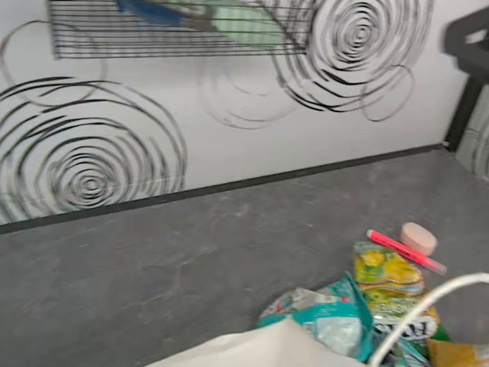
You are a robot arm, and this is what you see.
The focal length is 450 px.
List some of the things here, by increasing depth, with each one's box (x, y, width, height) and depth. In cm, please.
teal snack bag: [256, 276, 117, 86], 55.8 cm
yellow snack bag: [354, 241, 86, 104], 59.1 cm

